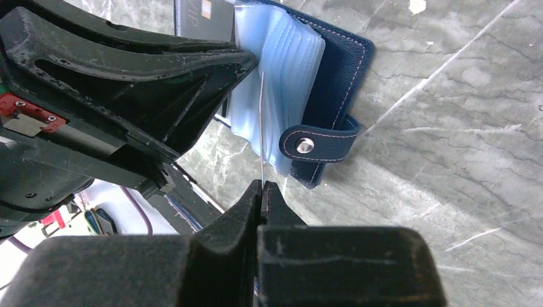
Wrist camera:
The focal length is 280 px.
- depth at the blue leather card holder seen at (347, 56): 14.5 cm
